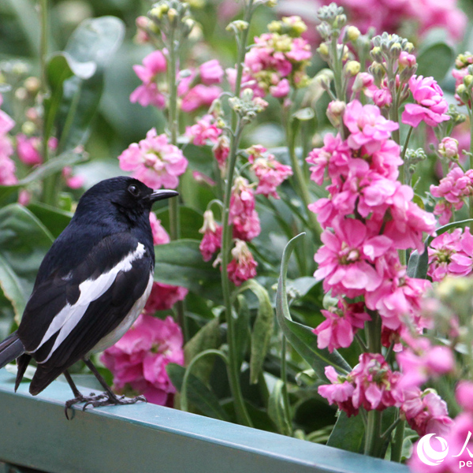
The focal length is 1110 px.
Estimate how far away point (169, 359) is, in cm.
74.5
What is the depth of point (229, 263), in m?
0.720
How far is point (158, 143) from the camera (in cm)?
72.7
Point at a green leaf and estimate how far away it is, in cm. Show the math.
Position in the image: (299, 329)
Edges: (284, 249), (325, 380)
Size in the image = √((325 − 284)² + (380 − 249)²) = 137 px
True size ≈ 7.6 cm
Distance from the camera = focal length × true size ÷ size in the image = 1110 × 7.6 ÷ 137 = 61.6 cm
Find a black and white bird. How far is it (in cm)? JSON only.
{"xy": [78, 295], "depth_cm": 69.9}
